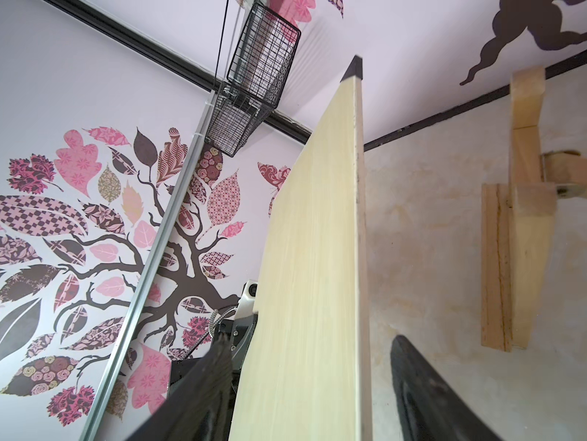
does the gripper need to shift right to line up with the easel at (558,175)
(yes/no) Yes
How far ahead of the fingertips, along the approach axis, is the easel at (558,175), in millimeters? Around 76 mm to go.
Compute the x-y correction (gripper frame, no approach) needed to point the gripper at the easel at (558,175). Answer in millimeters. Go 143 mm right and 41 mm up.
